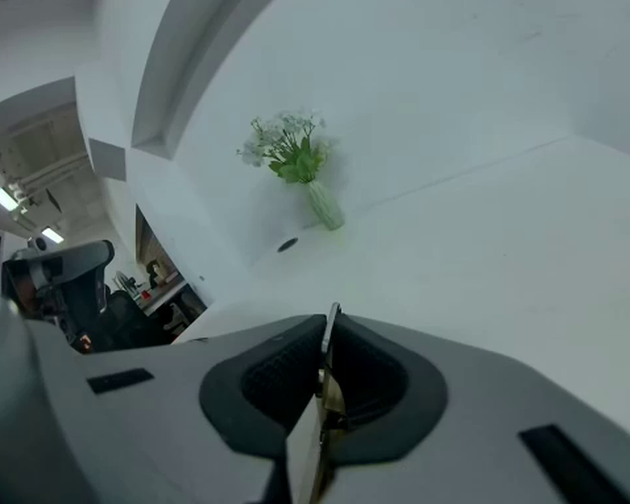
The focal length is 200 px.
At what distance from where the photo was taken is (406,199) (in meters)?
0.392

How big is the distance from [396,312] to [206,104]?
79.7 cm

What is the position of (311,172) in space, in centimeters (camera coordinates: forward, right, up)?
(40.7, -0.9, 17.1)

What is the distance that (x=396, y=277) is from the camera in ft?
0.840

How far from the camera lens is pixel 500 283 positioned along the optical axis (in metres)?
0.153

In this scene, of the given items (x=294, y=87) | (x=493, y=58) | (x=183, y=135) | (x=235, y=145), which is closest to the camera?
(x=493, y=58)

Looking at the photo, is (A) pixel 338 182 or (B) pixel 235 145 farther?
(B) pixel 235 145

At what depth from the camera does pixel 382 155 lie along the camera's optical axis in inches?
14.75

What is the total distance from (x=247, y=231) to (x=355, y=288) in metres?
0.664

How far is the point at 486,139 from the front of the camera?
249 millimetres

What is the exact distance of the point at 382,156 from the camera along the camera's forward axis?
0.376 meters

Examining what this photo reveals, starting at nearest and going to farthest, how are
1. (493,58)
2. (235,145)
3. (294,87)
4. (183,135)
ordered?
(493,58)
(294,87)
(235,145)
(183,135)

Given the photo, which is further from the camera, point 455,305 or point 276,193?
point 276,193

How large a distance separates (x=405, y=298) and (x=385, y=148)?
310 millimetres

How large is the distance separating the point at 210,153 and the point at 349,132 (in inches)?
22.52

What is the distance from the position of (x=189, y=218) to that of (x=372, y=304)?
3.297ft

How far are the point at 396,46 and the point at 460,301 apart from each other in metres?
0.422

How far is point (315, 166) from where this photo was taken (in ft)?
1.307

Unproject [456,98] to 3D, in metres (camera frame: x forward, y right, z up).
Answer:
(0.234, 0.250, 0.264)

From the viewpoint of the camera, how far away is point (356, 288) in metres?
0.286

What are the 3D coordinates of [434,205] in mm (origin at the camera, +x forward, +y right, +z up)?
(324, 222, 82)

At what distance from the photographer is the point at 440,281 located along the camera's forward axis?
0.673 ft
